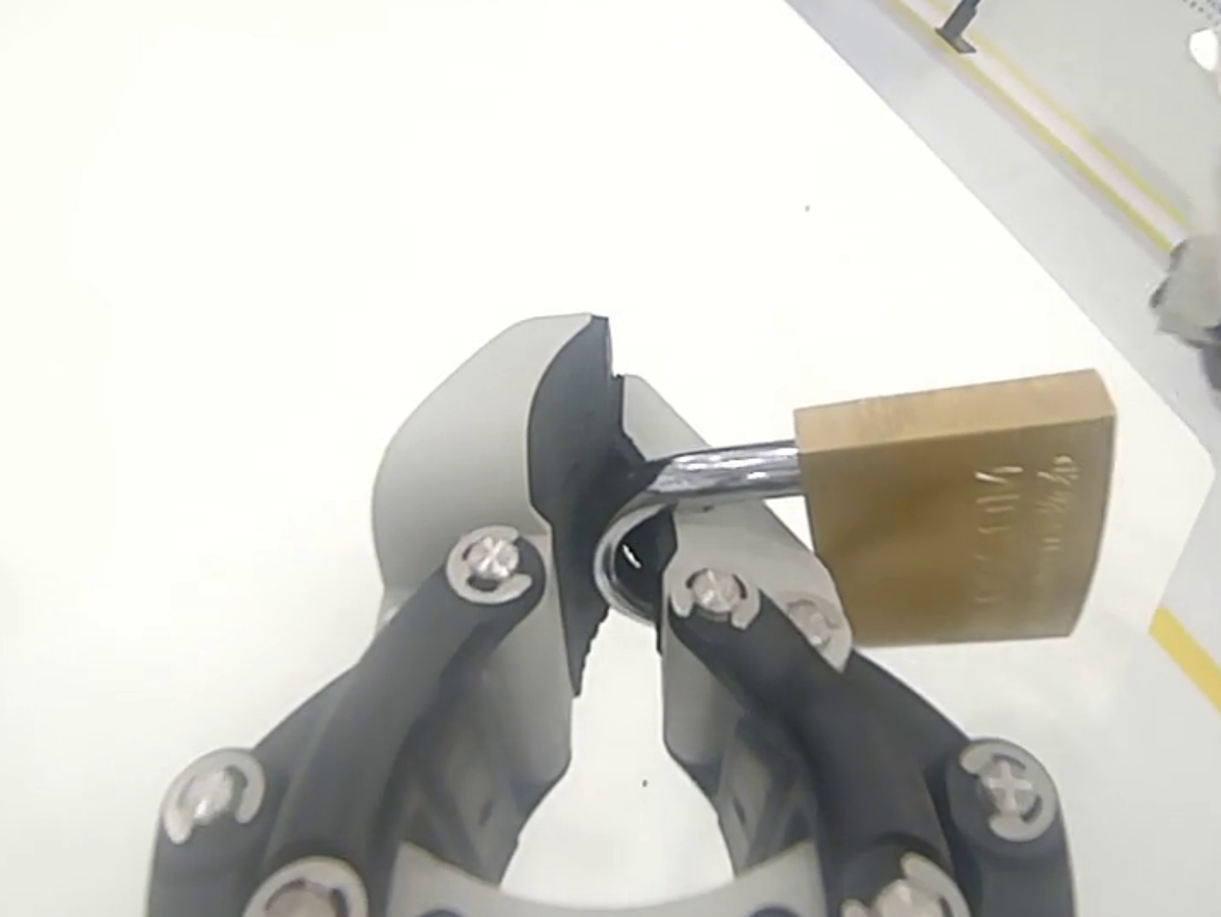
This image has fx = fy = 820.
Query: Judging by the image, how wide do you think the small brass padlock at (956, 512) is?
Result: 3.8 cm.
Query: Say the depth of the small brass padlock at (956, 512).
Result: 10.7 cm.
